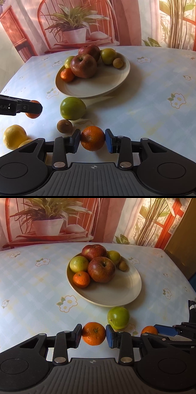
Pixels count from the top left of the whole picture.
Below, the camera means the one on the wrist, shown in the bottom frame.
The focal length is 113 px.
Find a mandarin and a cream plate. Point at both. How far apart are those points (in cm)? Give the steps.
Mandarin: pixel (93, 333), depth ~ 14.6 cm
Cream plate: pixel (118, 294), depth ~ 27.5 cm
Offset in the image plane ~ 8.4 cm
Depth offset = 27.5 - 14.6 = 12.9 cm
Straight-line distance = sqrt(offset in the image plane**2 + depth offset**2) = sqrt(8.4**2 + 12.9**2) = 15.4 cm
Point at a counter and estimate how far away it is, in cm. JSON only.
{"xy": [20, 288], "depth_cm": 24.6}
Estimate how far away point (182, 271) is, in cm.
63.5
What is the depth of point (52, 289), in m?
0.259
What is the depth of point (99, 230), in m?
0.473
